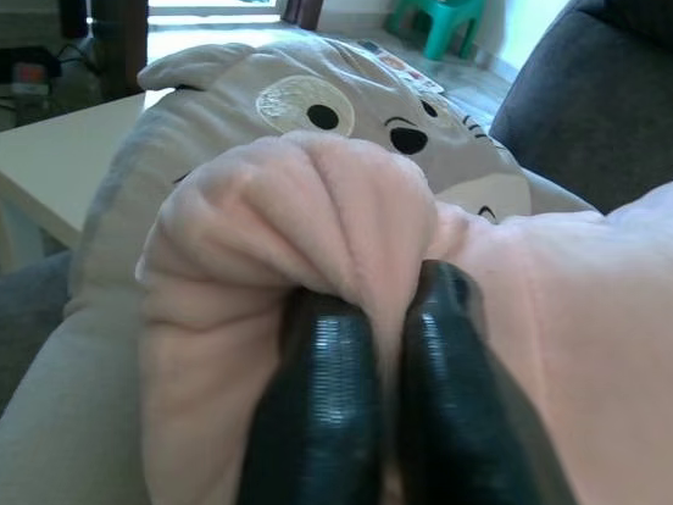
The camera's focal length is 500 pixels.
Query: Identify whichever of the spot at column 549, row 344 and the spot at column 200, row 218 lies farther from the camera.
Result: It's the spot at column 549, row 344.
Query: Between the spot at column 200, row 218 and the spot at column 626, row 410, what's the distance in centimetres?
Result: Just about 9.4 cm.
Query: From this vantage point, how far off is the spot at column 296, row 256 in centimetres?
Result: Around 8.1 cm.
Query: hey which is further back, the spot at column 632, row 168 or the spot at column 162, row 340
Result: The spot at column 632, row 168 is deeper.
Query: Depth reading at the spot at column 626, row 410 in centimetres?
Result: Estimated at 10.1 cm.
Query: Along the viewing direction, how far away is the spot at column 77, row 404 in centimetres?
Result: That's 19.3 cm.
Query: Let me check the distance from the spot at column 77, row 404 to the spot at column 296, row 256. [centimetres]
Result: Somewhere around 15.8 cm.
